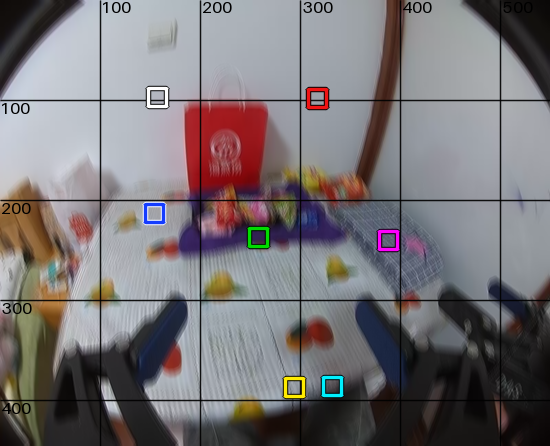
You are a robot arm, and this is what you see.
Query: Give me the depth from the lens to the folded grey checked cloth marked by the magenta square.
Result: 498 mm
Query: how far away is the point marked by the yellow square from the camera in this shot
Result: 243 mm
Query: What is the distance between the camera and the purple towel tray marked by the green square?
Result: 454 mm
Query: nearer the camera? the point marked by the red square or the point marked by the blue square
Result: the point marked by the blue square
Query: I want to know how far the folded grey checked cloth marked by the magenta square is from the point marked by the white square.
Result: 788 mm
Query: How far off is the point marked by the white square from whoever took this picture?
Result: 467 mm
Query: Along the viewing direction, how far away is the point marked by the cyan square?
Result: 250 mm
